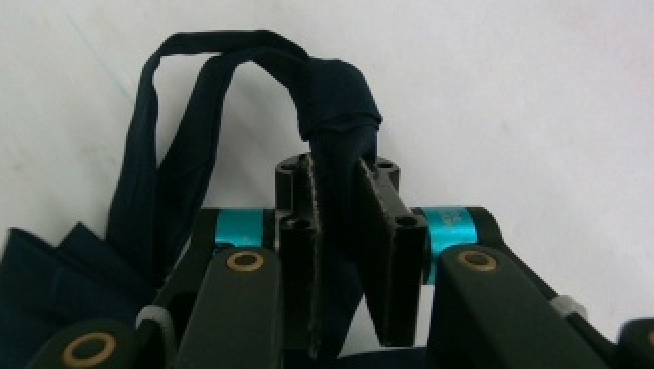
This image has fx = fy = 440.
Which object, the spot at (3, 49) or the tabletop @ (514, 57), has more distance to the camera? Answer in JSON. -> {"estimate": "tabletop @ (514, 57)"}
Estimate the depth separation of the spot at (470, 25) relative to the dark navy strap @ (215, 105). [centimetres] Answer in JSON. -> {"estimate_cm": 4.9}
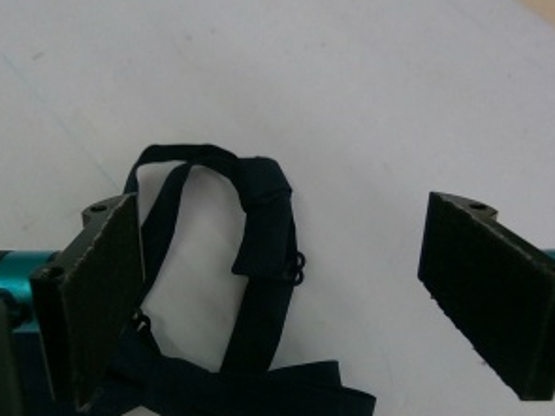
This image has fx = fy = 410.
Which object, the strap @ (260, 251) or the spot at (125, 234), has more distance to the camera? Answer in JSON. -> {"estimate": "strap @ (260, 251)"}
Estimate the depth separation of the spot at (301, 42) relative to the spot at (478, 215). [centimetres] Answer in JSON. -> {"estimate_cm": 10.3}
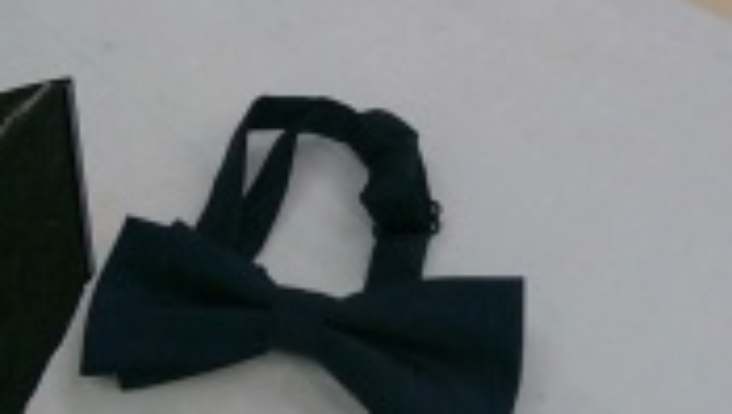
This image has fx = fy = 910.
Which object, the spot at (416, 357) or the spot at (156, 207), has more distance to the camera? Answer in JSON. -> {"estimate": "spot at (156, 207)"}
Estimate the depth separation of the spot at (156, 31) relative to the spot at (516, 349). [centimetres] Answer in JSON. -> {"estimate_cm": 11.5}
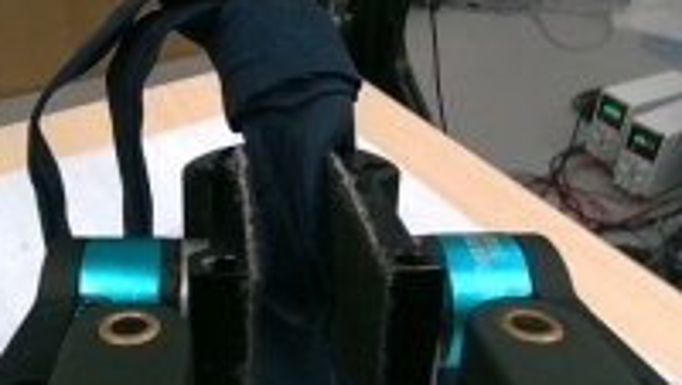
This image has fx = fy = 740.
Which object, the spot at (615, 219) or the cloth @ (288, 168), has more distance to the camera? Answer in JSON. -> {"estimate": "spot at (615, 219)"}
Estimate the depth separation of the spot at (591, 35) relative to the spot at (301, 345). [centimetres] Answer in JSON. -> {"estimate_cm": 224.7}
